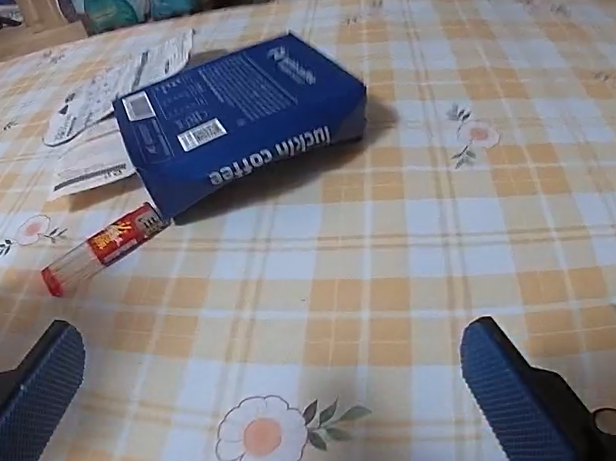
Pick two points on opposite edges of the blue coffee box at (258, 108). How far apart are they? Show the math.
Physical size: about 14.7 cm
Opposite edges: (133, 163), (347, 71)
Size in pixels = sqrt((347 - 133)^2 + (163 - 71)^2) = 233 px
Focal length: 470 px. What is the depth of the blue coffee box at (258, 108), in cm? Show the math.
Depth = focal length * physical size / size in pixels = 470 * 14.7 / 233 = 29.7 cm
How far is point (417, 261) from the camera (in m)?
0.233
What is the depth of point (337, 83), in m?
0.290
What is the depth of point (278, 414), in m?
0.188
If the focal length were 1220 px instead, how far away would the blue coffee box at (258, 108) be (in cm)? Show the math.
Depth = focal length * physical size / size in pixels = 1220 * 14.7 / 233 = 77.0 cm
